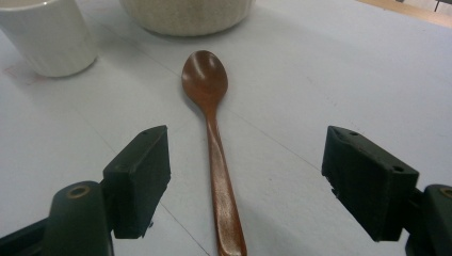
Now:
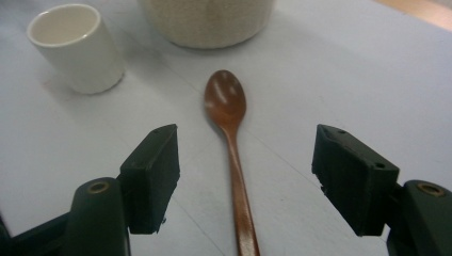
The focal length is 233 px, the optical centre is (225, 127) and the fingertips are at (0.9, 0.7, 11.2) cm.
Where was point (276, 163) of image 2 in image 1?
[262, 141]
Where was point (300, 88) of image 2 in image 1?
[286, 70]
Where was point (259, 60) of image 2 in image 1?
[242, 46]
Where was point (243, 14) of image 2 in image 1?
[225, 3]
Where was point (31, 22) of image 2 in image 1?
out of view
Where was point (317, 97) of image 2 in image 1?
[304, 78]
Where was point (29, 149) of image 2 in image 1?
out of view
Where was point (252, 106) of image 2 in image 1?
[234, 87]
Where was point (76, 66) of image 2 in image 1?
[37, 39]
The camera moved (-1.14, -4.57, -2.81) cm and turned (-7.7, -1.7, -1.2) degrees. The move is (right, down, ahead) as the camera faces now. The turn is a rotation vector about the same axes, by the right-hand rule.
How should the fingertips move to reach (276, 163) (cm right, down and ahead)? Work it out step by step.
Same point in image 1: (262, 141)
Lens distortion: small
Without the rotation = (262, 141) rotated by (7.7, 1.7, 1.2) degrees = (269, 110)
Shift in y = 110 - 163 = -53 px
Pixels from centre = 110 - 127 = -17 px
Depth = (focal length * move down - pixels from centre * move ahead) / shift = (233 * (-4.57) - (-17) * (-2.81)) / (-53) = (-1064.81 - 47.77) / (-53) = -1112.58 / (-53) = 21.0 cm
Right of the camera = (x - centre x) * depth / focal length = (276 - 225) * 21.0 / 233 = 4.6 cm
Down from the camera = (y - centre y) * depth / focal length = (163 - 127) * 21.0 / 233 = 3.2 cm
From the fingertips = (right, down, depth) - fingertips = (4.6, 3.2, 21.0) - (0.9, 0.7, 11.2) = (3.7, 2.5, 9.8) cm
Between the fingers? no
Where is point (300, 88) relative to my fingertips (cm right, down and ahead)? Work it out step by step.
Same point in image 1: (286, 70)
Lens distortion: small
Without the rotation = (286, 70) rotated by (7.7, 1.7, 1.2) degrees = (298, 36)
Shift in y = 36 - 88 = -52 px
Pixels from centre = 36 - 127 = -91 px
Depth = (focal length * move down - pixels from centre * move ahead) / shift = (233 * (-4.57) - (-91) * (-2.81)) / (-52) = (-1064.81 - 255.71) / (-52) = -1320.52 / (-52) = 25.4 cm
Right of the camera = (x - centre x) * depth / focal length = (300 - 225) * 25.4 / 233 = 8.2 cm
Down from the camera = (y - centre y) * depth / focal length = (88 - 127) * 25.4 / 233 = -4.3 cm
From the fingertips = (right, down, depth) - fingertips = (8.2, -4.3, 25.4) - (0.9, 0.7, 11.2) = (7.3, -5.0, 14.2) cm
Between the fingers? no
